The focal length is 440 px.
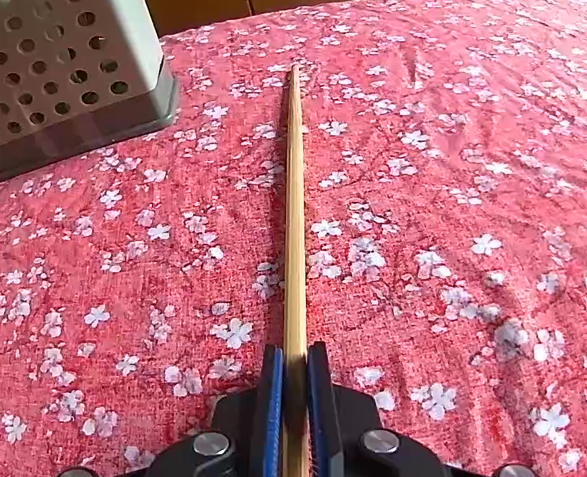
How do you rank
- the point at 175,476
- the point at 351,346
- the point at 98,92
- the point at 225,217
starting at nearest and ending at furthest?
the point at 175,476 → the point at 351,346 → the point at 225,217 → the point at 98,92

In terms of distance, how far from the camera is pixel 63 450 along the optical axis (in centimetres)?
12.0

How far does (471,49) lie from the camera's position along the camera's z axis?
0.237 meters

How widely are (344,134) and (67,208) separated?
140 millimetres

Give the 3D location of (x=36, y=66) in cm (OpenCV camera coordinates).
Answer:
(-13.2, -8.9, 18.6)

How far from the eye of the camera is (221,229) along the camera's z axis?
17.1 cm

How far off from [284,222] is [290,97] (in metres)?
0.084

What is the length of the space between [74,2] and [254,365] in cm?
17.7

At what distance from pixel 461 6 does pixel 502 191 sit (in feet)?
0.662

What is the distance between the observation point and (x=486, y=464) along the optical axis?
10.0cm

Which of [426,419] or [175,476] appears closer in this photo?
[175,476]

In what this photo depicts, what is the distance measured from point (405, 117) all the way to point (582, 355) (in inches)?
5.27

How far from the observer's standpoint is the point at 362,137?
195mm

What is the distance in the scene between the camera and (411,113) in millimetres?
201

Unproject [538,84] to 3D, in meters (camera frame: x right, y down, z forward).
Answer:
(0.135, -0.086, 0.206)

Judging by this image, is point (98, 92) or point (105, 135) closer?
point (98, 92)

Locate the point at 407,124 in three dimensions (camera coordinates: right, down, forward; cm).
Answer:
(5.3, -5.3, 19.6)

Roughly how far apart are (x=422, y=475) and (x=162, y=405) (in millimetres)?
91

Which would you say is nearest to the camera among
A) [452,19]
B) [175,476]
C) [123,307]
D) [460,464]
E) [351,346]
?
[175,476]

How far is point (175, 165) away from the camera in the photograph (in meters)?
0.205

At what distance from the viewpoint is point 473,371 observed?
0.118m

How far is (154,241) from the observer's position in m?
0.174

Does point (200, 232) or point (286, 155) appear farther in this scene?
point (286, 155)
